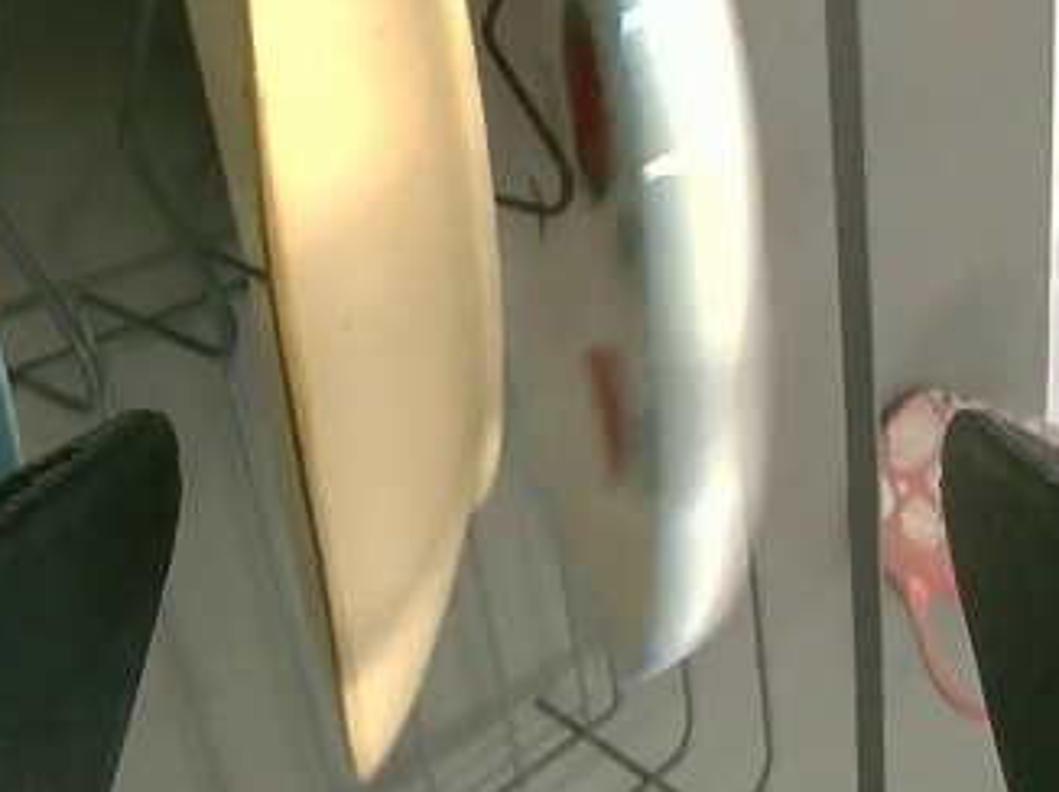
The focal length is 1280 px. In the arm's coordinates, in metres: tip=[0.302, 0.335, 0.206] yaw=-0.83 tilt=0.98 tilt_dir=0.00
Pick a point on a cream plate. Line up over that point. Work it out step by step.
Cream plate: at (326, 11)
Going straight down, the gripper lands at: (477, 407)
Offset right in the image ~ -0.028 m
Offset up in the image ~ 0.049 m
Image right, in the arm's axes = (cos(yaw), sin(yaw)) = (cos(-0.83), sin(-0.83)) = (0.675, -0.738)
Image up, in the arm's axes = (-sin(yaw), cos(yaw)) = (0.738, 0.675)
Move = offset right * image right + offset up * image up = -0.028 * (0.675, -0.738) + 0.049 * (0.738, 0.675) = (0.017, 0.054) m
Target = tip + move = (0.302, 0.335) + (0.017, 0.054) = (0.319, 0.389) m
Distance to move = sqrt(0.017**2 + 0.054**2) = 0.057 m
Lined up to begin with (within 0.02 m)? 0.057 >= 0.02, so no
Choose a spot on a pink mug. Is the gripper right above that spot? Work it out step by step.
Pink mug: at (911, 433)
Going straight down, the gripper lands at: (477, 407)
Offset right in the image ~ 0.360 m
Offset up in the image ~ -0.132 m
Image right, in the arm's axes = (cos(yaw), sin(yaw)) = (cos(-0.83), sin(-0.83)) = (0.675, -0.738)
Image up, in the arm's axes = (-sin(yaw), cos(yaw)) = (0.738, 0.675)
Move = offset right * image right + offset up * image up = 0.360 * (0.675, -0.738) + (-0.132) * (0.738, 0.675) = (0.146, -0.355) m
Target = tip + move = (0.302, 0.335) + (0.146, -0.355) = (0.448, -0.020) m
Distance to move = sqrt(0.146**2 + (-0.355)**2) = 0.384 m
Lined up (within 0.02 m)? 0.384 >= 0.02, so no
